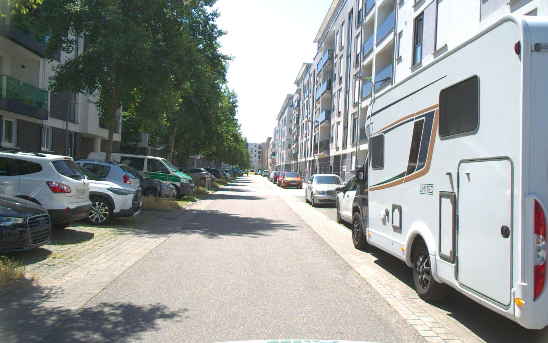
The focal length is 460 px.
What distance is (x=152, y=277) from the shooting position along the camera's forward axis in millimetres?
6452

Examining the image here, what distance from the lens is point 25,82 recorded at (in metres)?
22.3

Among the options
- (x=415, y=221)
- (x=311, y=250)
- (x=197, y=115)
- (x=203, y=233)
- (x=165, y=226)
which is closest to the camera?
(x=415, y=221)

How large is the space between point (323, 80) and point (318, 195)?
30449 mm

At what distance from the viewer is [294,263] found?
7.57m

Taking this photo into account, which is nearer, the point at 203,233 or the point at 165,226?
the point at 203,233

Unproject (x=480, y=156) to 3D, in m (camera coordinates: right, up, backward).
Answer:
(1.90, 0.11, -4.35)

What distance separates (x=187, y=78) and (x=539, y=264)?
47.4 ft

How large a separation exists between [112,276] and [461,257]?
4569mm

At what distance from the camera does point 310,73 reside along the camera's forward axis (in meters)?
64.7

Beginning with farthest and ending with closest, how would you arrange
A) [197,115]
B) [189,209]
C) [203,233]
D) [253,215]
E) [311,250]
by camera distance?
[197,115]
[189,209]
[253,215]
[203,233]
[311,250]

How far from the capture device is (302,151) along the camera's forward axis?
71.6 m

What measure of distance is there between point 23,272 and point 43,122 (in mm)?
19045

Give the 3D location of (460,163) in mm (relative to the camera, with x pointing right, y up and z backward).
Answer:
(1880, 47, -4767)

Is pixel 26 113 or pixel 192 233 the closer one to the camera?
pixel 192 233

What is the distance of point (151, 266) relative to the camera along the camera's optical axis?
23.6 ft

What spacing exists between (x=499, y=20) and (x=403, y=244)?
128 inches

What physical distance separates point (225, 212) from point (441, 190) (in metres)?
12.0

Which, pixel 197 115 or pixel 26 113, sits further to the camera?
pixel 197 115

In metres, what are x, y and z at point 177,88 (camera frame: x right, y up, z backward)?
(-3.67, 2.78, -16.67)

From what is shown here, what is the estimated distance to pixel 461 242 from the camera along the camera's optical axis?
15.5 ft

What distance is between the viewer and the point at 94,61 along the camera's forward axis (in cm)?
1775

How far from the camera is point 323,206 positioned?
20372 mm
